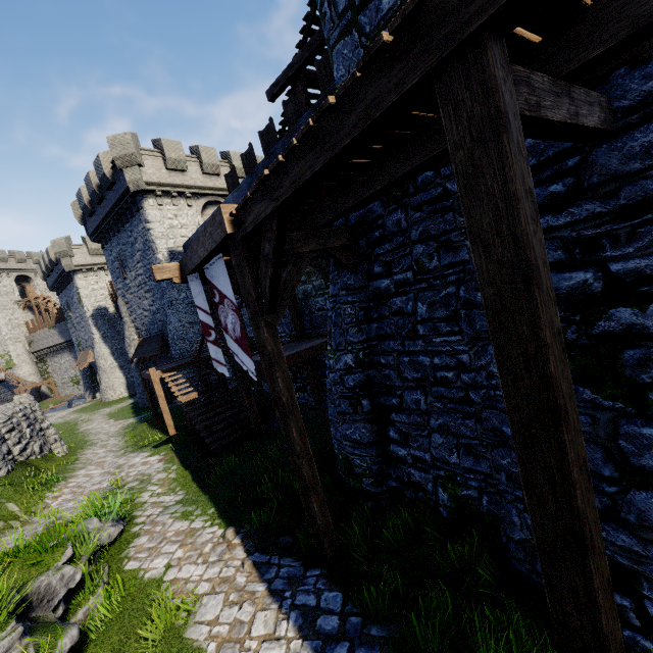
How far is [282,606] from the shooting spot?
4.83m

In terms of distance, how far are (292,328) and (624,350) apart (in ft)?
40.9

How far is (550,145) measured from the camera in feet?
11.8

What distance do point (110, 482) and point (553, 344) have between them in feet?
42.8

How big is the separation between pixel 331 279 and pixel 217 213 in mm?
2757

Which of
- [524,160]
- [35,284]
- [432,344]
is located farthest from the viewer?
[35,284]

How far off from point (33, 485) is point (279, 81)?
55.6ft

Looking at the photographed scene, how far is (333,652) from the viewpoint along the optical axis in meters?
4.07

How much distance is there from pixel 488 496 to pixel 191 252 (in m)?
6.82

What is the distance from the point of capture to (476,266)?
6.90ft

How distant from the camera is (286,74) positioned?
38.9ft

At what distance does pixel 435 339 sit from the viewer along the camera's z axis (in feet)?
17.0

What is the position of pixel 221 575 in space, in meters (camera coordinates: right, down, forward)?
(-1.80, 4.30, 5.63)

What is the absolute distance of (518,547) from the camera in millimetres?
4434

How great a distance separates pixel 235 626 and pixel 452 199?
6.94 m

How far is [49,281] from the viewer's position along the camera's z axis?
38.7 m

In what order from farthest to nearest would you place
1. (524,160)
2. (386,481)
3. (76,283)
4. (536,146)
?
(76,283), (386,481), (536,146), (524,160)

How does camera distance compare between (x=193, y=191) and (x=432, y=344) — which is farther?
(x=193, y=191)

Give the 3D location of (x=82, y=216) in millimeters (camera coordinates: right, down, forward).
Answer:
(-19401, -8708, 25922)

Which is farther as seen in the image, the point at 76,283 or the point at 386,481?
the point at 76,283

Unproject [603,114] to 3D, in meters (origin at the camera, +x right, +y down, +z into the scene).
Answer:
(2.56, -1.95, 3.01)

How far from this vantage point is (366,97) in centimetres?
240

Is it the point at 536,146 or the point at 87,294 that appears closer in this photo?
the point at 536,146
